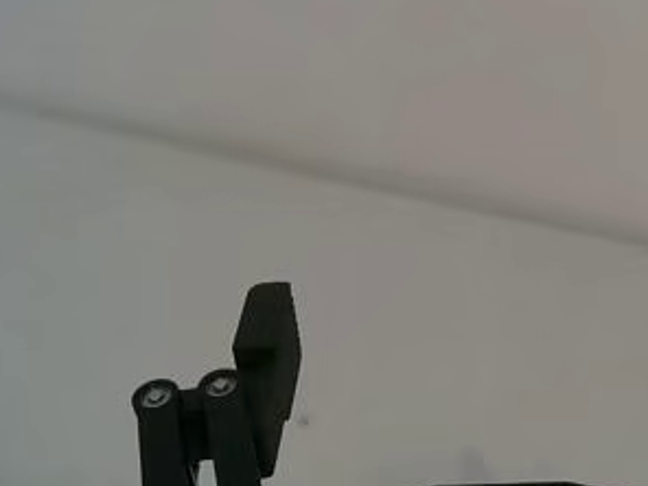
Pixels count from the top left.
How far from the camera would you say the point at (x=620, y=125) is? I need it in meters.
Around 0.422 meters.

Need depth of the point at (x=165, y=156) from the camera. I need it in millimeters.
Around 532 millimeters.

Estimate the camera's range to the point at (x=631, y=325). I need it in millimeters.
Around 408 millimeters.

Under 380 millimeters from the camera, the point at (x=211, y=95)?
No.

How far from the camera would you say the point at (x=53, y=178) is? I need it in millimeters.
Around 515 millimeters.

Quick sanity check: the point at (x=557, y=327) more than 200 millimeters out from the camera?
Yes.

